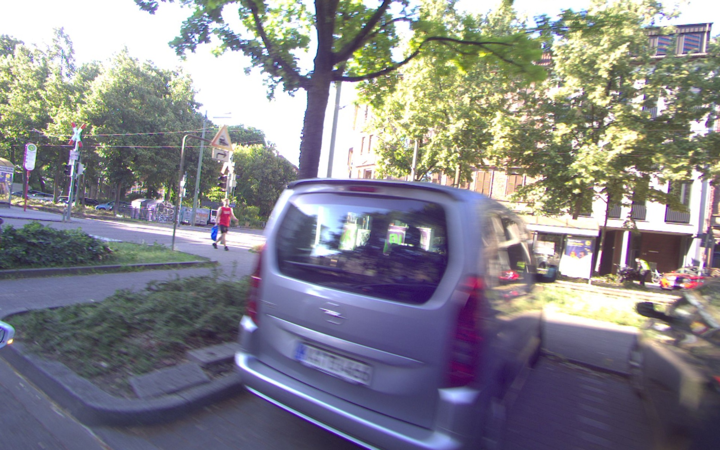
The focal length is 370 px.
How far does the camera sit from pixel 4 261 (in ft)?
20.1

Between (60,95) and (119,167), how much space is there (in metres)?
7.42

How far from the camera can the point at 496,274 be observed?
6.90 ft

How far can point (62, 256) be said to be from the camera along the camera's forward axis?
688 centimetres

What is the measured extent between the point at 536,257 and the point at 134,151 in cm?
3573

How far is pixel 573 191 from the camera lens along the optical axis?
18.8m

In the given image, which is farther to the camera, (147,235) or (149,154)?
(149,154)

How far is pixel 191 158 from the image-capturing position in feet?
125

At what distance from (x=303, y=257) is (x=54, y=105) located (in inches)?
1697

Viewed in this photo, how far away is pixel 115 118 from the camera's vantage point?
31.2m

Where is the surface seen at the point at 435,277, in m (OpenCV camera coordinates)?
(0.39, 0.22, 1.98)

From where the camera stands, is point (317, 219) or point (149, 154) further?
point (149, 154)

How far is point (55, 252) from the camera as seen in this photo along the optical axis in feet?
22.4

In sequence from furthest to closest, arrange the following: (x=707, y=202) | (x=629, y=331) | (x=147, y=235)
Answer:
(x=707, y=202)
(x=147, y=235)
(x=629, y=331)

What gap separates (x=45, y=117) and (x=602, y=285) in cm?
4692

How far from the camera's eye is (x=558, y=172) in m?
18.0

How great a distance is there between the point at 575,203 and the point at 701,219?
15.9 metres

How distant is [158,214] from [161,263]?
78.0ft

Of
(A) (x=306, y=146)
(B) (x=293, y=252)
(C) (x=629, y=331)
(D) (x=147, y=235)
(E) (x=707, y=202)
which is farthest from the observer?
(E) (x=707, y=202)

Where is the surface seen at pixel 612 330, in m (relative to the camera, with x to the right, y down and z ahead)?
(4.73, 1.73, 6.98)

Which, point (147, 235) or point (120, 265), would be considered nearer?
point (120, 265)

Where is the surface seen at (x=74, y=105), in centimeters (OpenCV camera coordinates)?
(-2541, -1099, 3272)

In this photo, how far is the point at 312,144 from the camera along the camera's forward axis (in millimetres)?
5790
